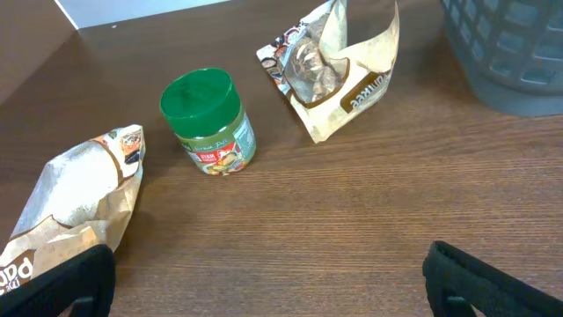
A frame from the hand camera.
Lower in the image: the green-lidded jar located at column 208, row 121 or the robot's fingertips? the robot's fingertips
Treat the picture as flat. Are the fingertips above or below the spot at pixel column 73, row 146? below
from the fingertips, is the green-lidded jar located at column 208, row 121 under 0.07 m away no
